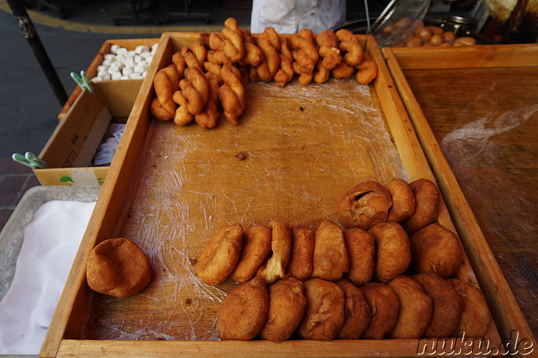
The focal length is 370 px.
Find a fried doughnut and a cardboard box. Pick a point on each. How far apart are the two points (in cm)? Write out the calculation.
Fried doughnut: pixel (284, 309), depth ≈ 44.8 cm
Cardboard box: pixel (86, 133), depth ≈ 88.0 cm
Gap across the image ≈ 51.8 cm
Depth gap = 88.0 − 44.8 = 43.2 cm
Total distance = √(gap across the image² + depth gap²) = √(51.8² + 43.2²) = 67.4 cm
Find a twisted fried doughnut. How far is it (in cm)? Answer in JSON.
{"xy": [232, 93], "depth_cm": 72.5}
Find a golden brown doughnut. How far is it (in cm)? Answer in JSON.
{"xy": [118, 268], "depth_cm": 51.3}
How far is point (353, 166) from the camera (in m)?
0.681
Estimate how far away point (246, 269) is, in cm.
50.5
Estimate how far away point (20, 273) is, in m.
0.617
